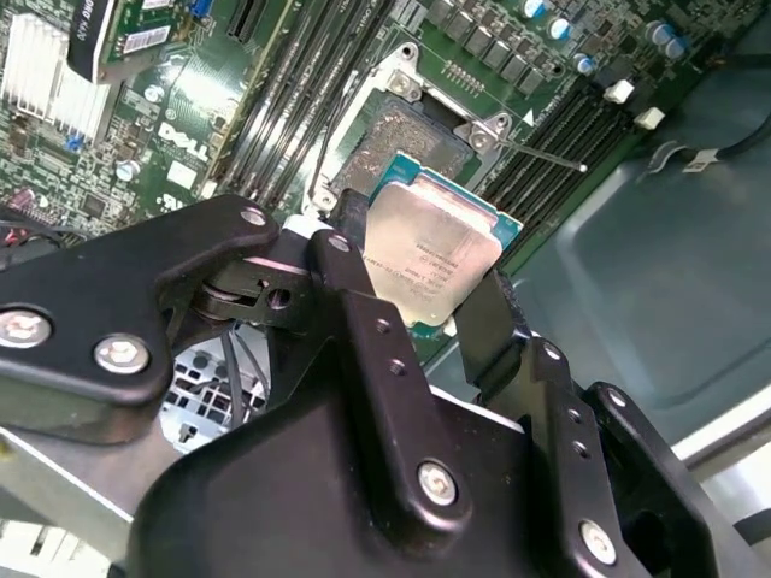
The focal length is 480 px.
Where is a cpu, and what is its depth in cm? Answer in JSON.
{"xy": [429, 249], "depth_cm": 14.6}
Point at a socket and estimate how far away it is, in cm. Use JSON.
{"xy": [410, 135], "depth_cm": 23.3}
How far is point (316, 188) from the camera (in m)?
0.25
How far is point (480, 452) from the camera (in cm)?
8.1
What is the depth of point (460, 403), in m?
0.09
